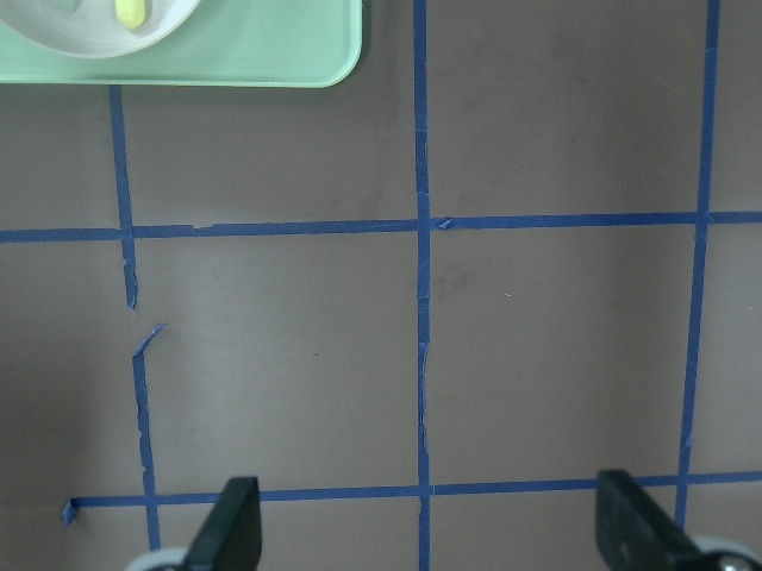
How far does the arm still need to advance before the fingertips are even with the white plate seen at (x=80, y=29)?
[A] 16 cm
[B] 29 cm
[B]
Which side of the fingers is the white plate seen at (x=80, y=29) on, and how far over?
[A] right: 25 cm
[B] left: 25 cm
[B]
